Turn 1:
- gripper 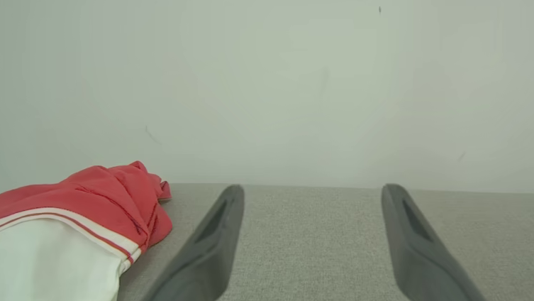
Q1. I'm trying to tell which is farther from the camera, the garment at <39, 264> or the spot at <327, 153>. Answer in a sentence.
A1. Between the spot at <327, 153> and the garment at <39, 264>, the one that lies farther from the camera is the spot at <327, 153>.

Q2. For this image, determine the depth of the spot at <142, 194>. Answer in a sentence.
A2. Measured from the camera, the spot at <142, 194> is 0.361 metres away.

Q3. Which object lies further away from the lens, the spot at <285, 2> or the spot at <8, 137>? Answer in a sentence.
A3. Of the two, the spot at <285, 2> and the spot at <8, 137>, the farther is the spot at <8, 137>.

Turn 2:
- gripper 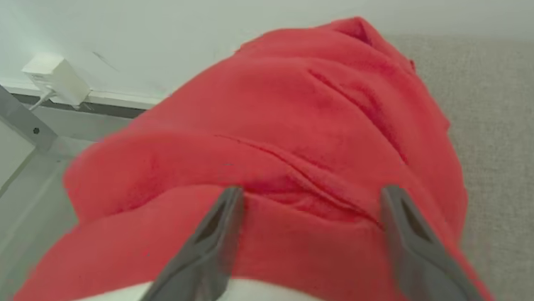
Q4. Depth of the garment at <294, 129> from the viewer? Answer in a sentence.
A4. In this image, the depth of the garment at <294, 129> is roughly 0.124 metres.

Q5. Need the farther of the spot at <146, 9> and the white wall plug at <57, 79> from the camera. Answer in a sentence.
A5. Of the spot at <146, 9> and the white wall plug at <57, 79>, the camera is farther from the white wall plug at <57, 79>.

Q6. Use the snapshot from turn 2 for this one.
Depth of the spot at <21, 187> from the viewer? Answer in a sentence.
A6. Relative to the camera, the spot at <21, 187> sits at a depth of 0.687 metres.

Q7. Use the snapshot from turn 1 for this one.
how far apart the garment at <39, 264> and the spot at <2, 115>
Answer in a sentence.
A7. The actual distance between the garment at <39, 264> and the spot at <2, 115> is close to 0.545 metres.

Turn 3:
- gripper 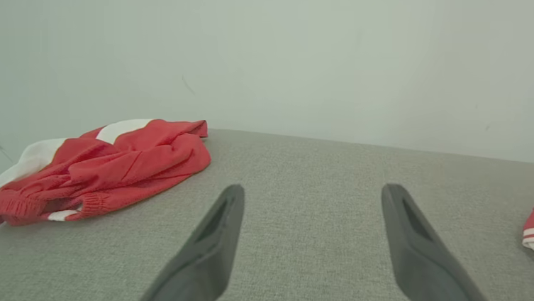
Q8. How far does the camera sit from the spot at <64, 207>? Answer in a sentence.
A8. The spot at <64, 207> lies at roughly 0.318 metres from the camera.

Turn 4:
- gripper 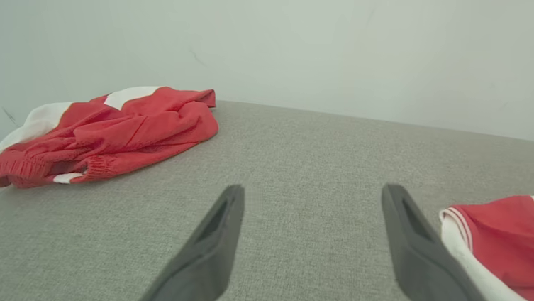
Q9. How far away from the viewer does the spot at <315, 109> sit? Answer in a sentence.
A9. From where the picture was taken, the spot at <315, 109> is about 0.658 metres away.

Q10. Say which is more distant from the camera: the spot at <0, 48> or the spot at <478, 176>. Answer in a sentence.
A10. Ranking the spot at <0, 48> and the spot at <478, 176> by depth, the farther comes out as the spot at <0, 48>.

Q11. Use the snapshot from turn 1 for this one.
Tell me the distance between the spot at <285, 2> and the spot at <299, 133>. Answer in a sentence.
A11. The straight-line distance between the spot at <285, 2> and the spot at <299, 133> is 0.213 metres.

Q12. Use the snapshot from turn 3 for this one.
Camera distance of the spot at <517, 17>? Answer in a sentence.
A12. The camera's distance to the spot at <517, 17> comes out to 0.529 metres.

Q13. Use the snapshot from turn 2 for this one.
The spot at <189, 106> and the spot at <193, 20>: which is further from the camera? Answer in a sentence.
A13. In terms of distance to the camera, between the spot at <189, 106> and the spot at <193, 20> the larger belongs to the spot at <193, 20>.

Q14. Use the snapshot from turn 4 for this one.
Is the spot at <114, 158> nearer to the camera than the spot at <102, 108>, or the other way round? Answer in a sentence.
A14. The spot at <102, 108> and the spot at <114, 158> differ in depth, and the closer of them is the spot at <114, 158>.

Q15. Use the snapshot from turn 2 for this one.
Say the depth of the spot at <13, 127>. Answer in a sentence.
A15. The depth at the spot at <13, 127> is 0.649 metres.

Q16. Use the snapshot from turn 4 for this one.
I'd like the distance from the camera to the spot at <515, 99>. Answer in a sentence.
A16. The camera is separated from the spot at <515, 99> by 0.566 metres.

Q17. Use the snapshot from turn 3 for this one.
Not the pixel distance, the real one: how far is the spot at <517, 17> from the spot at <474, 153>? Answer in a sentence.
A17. In the real scene, the spot at <517, 17> and the spot at <474, 153> are separated by 0.243 metres, point to point.

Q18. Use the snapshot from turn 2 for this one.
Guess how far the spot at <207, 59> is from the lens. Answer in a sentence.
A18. The camera is separated from the spot at <207, 59> by 0.523 metres.

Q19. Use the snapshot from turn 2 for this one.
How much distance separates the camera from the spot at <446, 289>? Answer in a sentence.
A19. Along the camera's viewing axis, the spot at <446, 289> is 0.064 metres out.

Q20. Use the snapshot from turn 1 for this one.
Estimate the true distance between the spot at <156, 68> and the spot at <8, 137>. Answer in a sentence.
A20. From the spot at <156, 68> to the spot at <8, 137> it is 0.324 metres.

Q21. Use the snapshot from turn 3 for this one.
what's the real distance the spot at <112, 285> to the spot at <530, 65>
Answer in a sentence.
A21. From the spot at <112, 285> to the spot at <530, 65> it is 0.687 metres.

